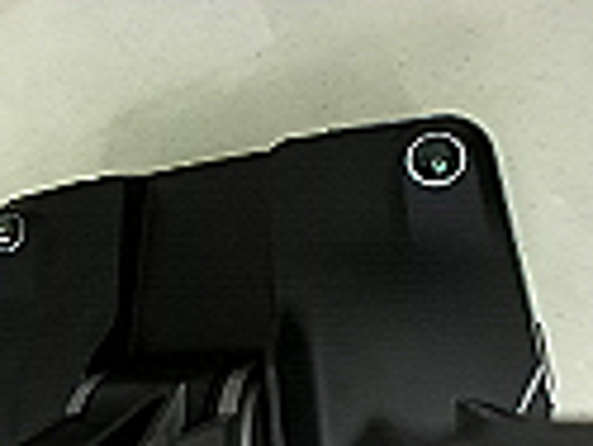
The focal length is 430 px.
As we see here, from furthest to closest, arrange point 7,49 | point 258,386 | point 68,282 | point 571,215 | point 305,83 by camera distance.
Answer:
point 7,49 > point 305,83 > point 571,215 > point 68,282 > point 258,386

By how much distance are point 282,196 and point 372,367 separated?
0.190 metres

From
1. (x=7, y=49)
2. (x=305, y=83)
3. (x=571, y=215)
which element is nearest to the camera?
(x=571, y=215)

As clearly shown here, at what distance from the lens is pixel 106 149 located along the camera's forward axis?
0.863m

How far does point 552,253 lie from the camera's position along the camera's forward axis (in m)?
0.651

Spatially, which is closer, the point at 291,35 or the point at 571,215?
the point at 571,215

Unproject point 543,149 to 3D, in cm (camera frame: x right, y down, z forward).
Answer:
(36.9, -11.1, 67.9)

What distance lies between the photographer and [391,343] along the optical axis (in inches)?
15.81

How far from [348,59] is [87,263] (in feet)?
1.832

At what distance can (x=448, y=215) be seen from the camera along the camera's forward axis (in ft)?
1.367

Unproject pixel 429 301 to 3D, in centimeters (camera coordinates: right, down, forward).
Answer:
(12.1, 7.2, 40.6)

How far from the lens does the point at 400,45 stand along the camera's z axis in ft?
2.486

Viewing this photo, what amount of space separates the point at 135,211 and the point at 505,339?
0.428 meters

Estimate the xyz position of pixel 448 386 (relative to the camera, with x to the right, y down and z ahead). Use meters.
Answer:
(0.131, 0.143, 0.387)

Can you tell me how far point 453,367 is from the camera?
1.279 ft

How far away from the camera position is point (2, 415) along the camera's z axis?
49.2cm

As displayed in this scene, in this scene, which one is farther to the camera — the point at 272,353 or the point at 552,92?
the point at 552,92

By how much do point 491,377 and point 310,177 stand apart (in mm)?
246

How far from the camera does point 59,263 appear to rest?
0.517 m

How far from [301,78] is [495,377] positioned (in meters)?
0.593

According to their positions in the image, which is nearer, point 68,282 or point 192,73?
point 68,282

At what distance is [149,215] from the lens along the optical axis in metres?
0.546

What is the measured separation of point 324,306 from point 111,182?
31.5 cm
